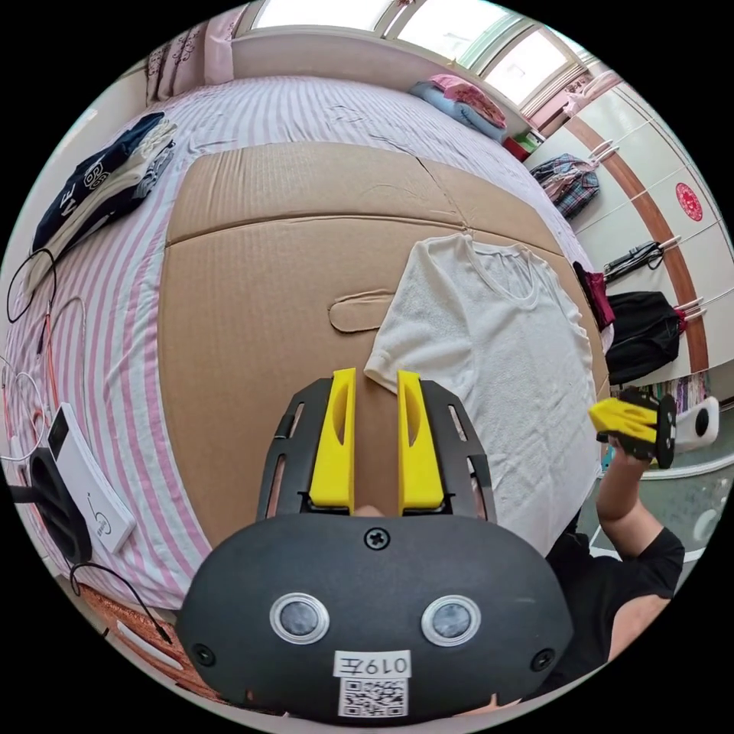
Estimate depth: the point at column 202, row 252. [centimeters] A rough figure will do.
Around 19 centimeters.
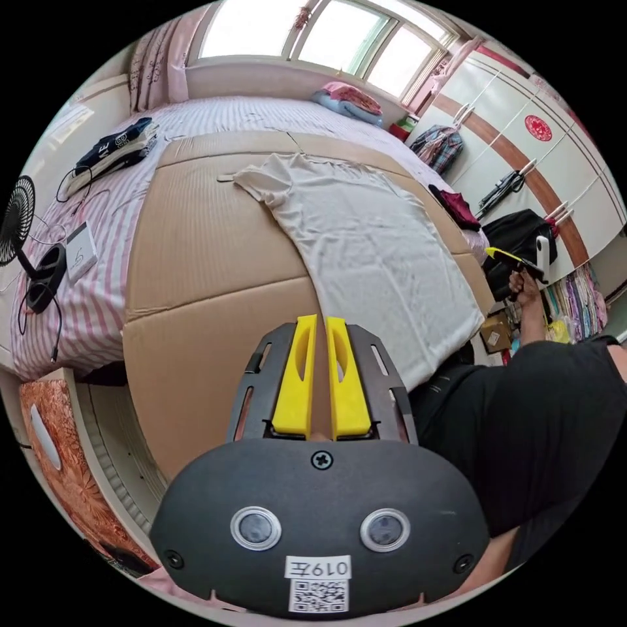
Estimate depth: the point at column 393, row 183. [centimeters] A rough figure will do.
Around 60 centimeters.
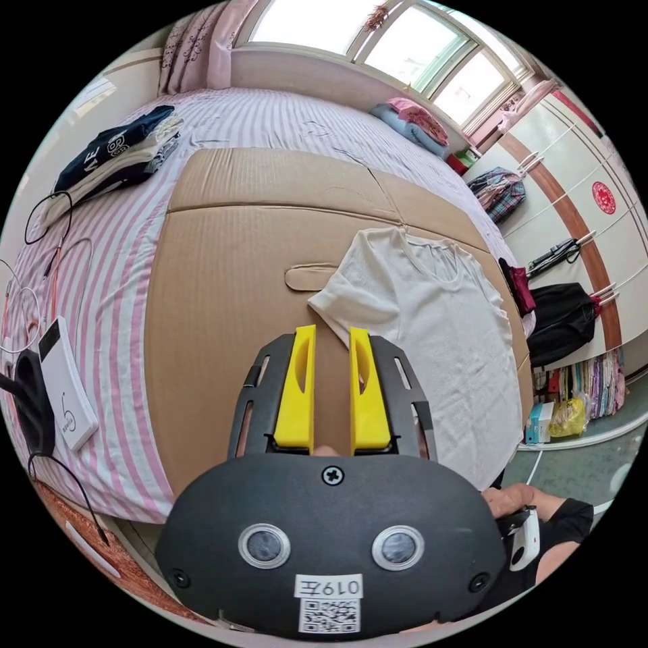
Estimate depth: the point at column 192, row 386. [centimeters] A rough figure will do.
Around 18 centimeters.
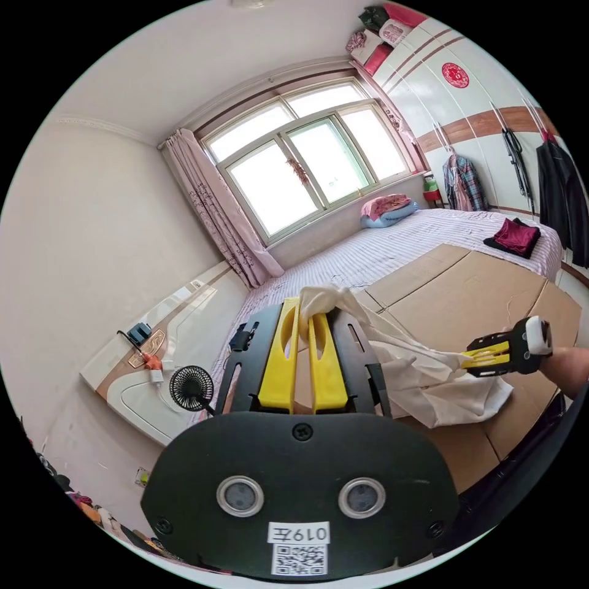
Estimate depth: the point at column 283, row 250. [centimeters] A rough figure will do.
Around 236 centimeters.
